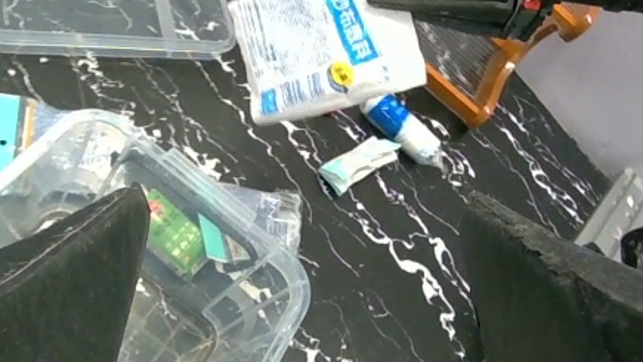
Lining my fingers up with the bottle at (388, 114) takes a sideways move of 8cm to the right.
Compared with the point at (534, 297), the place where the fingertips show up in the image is higher.
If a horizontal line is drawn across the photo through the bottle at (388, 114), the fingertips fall below it.
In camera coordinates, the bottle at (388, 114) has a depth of 58cm.
